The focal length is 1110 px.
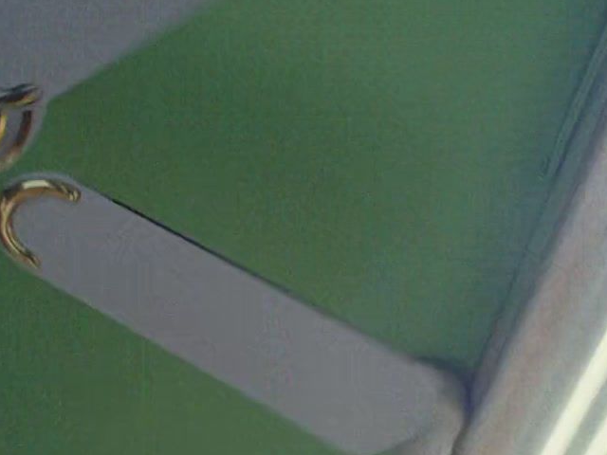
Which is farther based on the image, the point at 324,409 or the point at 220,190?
the point at 220,190

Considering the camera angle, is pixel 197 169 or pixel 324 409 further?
pixel 197 169

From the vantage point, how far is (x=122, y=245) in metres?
1.02

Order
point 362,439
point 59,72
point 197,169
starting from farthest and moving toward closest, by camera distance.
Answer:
1. point 197,169
2. point 362,439
3. point 59,72

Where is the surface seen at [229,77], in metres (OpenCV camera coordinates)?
(-0.09, -0.17, 1.29)

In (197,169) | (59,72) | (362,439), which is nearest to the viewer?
(59,72)

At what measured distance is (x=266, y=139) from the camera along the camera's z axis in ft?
4.39

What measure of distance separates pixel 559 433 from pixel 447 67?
0.42 meters

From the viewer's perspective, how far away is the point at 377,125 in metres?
1.31

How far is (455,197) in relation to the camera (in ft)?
4.52

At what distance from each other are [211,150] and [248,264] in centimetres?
18

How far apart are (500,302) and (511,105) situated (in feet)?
0.98

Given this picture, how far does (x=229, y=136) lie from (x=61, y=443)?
2.06 feet

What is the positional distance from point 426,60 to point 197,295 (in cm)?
41

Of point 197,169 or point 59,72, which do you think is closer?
point 59,72

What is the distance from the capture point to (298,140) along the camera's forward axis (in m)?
1.34

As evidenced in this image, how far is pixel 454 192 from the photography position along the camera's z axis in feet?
4.50

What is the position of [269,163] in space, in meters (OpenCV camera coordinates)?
(-0.04, -0.08, 1.36)

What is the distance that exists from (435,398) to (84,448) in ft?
2.48

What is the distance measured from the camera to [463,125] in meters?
1.31

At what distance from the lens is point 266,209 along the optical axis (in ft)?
4.63

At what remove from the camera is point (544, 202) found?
137cm

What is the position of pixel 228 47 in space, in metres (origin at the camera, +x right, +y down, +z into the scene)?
(-0.08, -0.20, 1.26)
